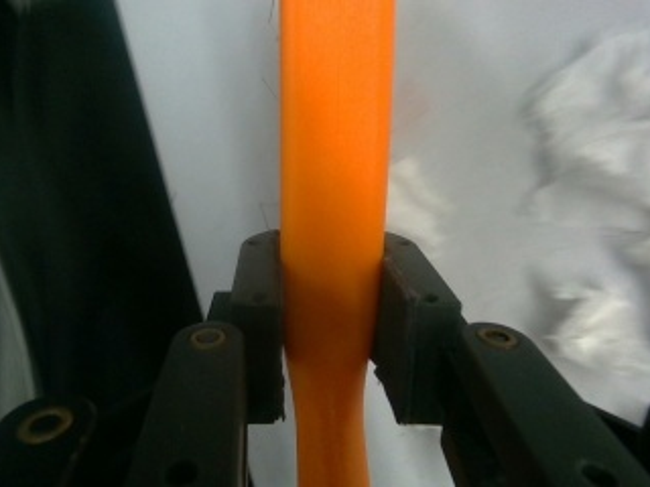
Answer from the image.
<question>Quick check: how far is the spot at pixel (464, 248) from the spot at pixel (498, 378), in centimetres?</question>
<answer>~12.2cm</answer>
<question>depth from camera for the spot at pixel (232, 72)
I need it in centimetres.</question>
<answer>~19.2cm</answer>
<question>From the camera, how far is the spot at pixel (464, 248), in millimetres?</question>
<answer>~180mm</answer>
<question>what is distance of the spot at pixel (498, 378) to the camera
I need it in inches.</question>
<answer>~2.5in</answer>
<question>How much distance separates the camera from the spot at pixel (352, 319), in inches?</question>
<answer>~3.6in</answer>
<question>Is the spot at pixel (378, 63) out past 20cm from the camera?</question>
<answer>No</answer>
